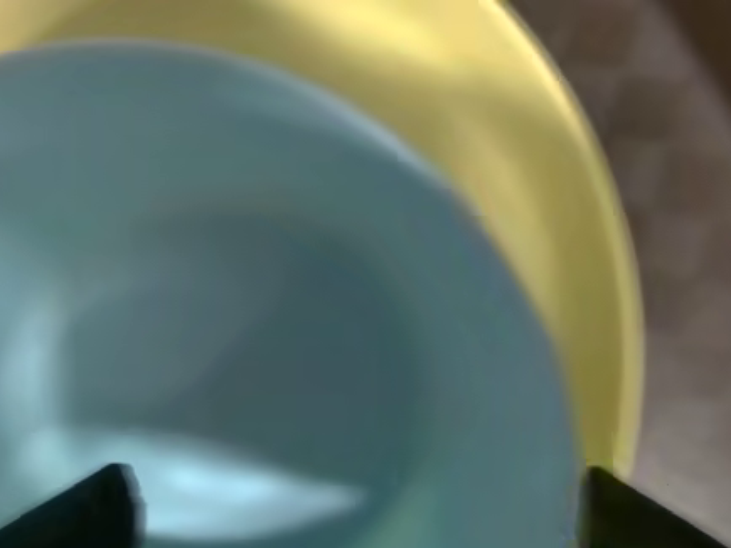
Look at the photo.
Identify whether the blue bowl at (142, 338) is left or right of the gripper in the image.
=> Left, that's it.
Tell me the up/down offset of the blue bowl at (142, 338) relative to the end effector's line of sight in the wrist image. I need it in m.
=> Nudge it 0.014 m up.
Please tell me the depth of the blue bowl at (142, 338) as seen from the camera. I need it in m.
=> I'd say 0.118 m.
